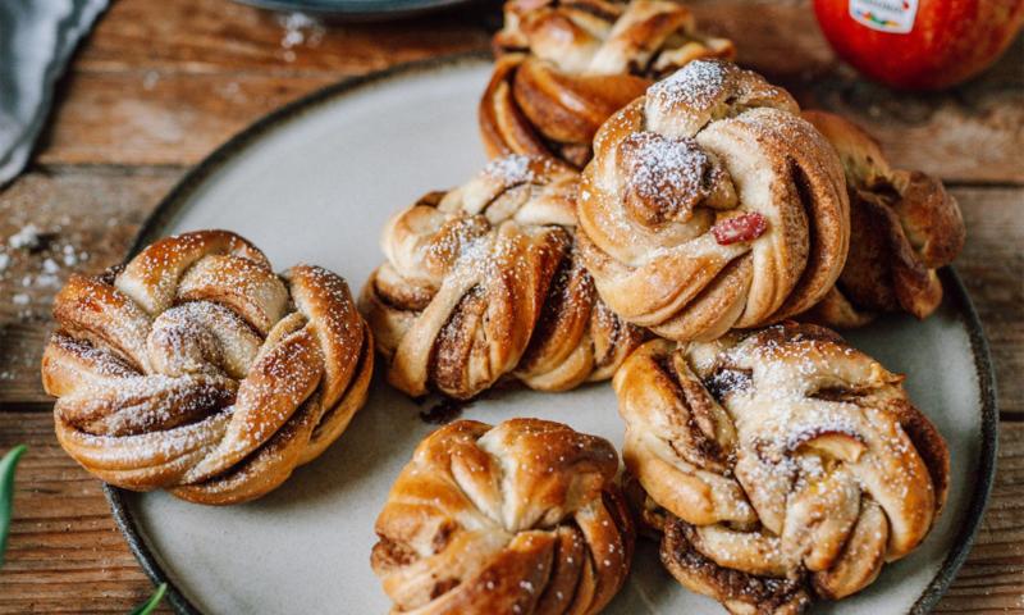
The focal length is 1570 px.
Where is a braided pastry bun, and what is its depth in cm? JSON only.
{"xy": [204, 369], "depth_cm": 46.4}
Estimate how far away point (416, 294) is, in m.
0.496
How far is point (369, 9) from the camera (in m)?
0.636
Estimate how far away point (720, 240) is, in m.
0.444
